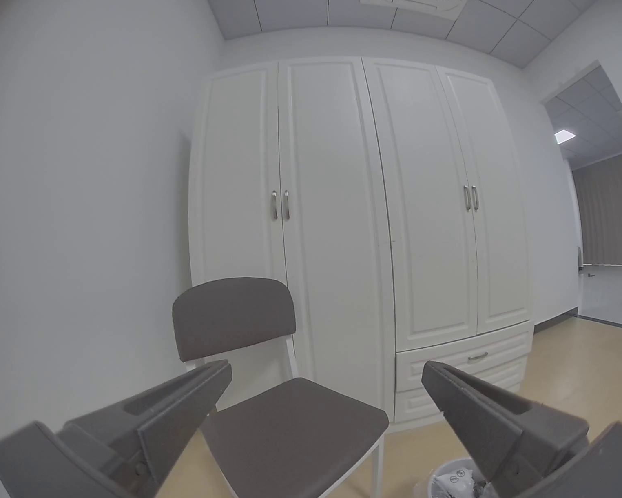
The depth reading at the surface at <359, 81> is 80.1 cm.
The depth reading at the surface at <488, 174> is 75.7 cm.
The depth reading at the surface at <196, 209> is 80.5 cm.
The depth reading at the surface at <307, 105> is 80.6 cm.
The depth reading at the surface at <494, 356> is 70.2 cm.
